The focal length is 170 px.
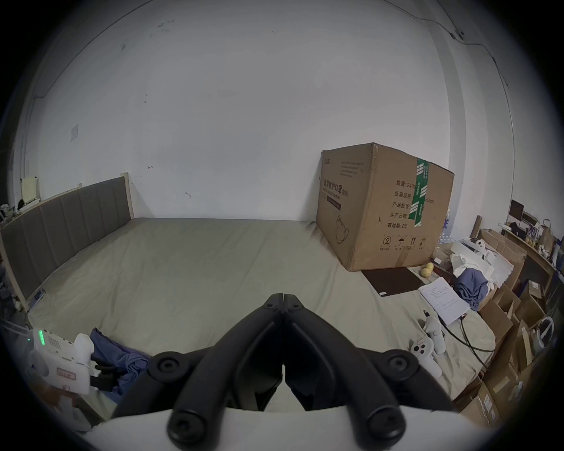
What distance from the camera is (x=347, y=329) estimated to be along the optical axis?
0.369 metres

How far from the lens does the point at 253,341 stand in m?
0.063

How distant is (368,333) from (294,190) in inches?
37.49

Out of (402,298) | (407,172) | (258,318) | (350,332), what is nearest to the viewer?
(258,318)

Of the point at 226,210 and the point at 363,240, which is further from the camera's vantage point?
the point at 226,210

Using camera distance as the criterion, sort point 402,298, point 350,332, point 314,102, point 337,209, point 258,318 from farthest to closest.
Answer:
1. point 314,102
2. point 337,209
3. point 402,298
4. point 350,332
5. point 258,318

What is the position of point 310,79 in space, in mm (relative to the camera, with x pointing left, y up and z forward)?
(-192, 990, 831)

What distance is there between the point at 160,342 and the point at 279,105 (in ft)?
4.166

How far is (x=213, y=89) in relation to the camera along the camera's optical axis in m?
0.816

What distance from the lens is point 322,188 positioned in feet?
3.446

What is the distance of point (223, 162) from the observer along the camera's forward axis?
3.339ft

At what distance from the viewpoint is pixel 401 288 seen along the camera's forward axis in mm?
511

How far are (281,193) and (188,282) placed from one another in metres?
0.818

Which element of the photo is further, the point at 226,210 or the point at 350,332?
the point at 226,210

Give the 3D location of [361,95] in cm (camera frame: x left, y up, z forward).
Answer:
(-57.2, 93.7, 87.5)

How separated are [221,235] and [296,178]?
1.998 ft

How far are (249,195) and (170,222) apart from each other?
1.973ft

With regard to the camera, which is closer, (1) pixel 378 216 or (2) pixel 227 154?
(1) pixel 378 216

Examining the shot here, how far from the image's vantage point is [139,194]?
1.019 m

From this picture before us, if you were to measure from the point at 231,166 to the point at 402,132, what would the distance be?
4.431 ft

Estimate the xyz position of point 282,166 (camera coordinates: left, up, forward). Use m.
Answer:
(-0.002, 0.393, 1.059)

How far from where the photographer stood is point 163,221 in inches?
39.82

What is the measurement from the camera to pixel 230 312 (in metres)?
0.407
